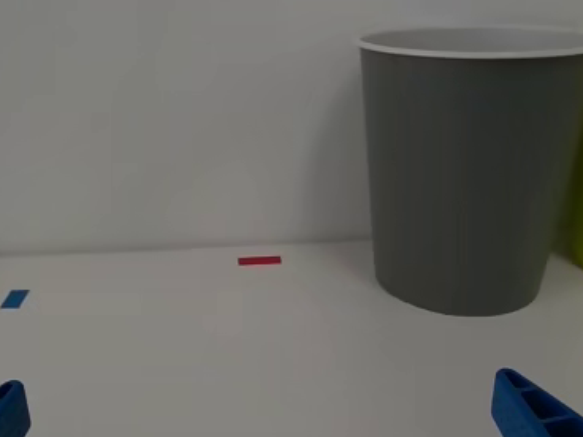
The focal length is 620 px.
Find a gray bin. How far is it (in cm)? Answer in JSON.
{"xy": [469, 162], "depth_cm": 48.2}
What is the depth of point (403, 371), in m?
0.473
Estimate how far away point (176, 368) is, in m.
0.486
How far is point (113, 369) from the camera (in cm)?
48.6
